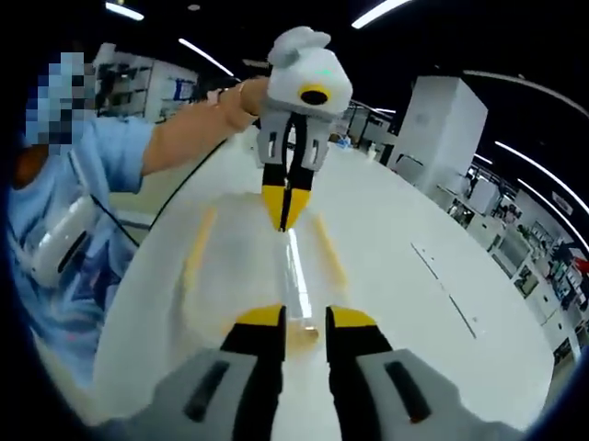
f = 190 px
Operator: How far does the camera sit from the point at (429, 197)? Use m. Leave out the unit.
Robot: 2.557
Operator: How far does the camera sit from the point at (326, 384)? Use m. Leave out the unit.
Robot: 0.141
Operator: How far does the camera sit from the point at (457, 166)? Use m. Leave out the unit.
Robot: 2.370
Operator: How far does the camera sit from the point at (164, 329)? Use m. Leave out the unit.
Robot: 0.135
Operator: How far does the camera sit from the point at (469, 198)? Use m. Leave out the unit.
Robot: 1.767
